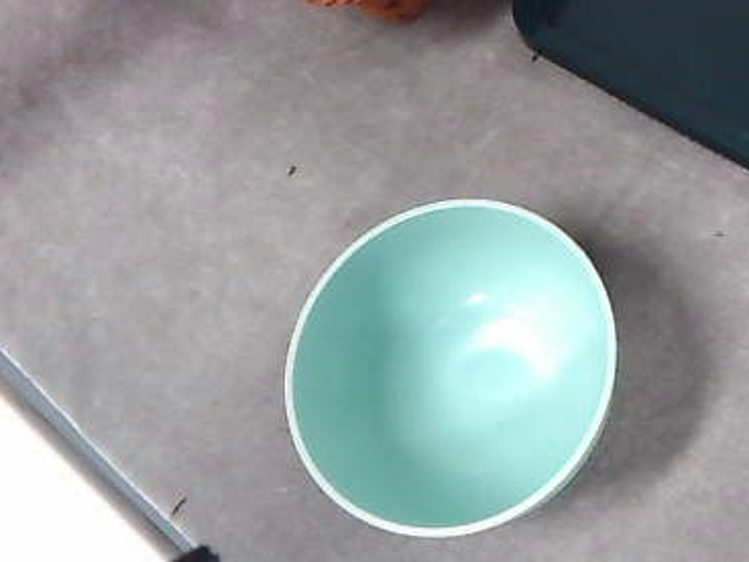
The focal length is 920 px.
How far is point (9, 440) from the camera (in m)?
0.423
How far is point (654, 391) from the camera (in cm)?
34.3
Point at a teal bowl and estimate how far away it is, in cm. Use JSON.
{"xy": [452, 355], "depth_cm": 36.9}
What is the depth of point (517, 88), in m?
0.399
